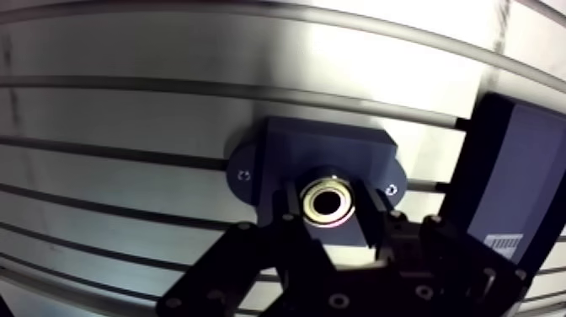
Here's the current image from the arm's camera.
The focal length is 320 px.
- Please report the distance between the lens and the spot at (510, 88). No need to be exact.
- It's 18 centimeters away.
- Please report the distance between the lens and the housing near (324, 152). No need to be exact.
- It's 18 centimeters away.
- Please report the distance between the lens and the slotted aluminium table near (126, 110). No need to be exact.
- It's 19 centimeters away.
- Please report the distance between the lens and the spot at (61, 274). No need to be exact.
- It's 27 centimeters away.
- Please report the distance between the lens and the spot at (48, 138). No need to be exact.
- It's 20 centimeters away.
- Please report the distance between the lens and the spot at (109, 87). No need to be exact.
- It's 19 centimeters away.
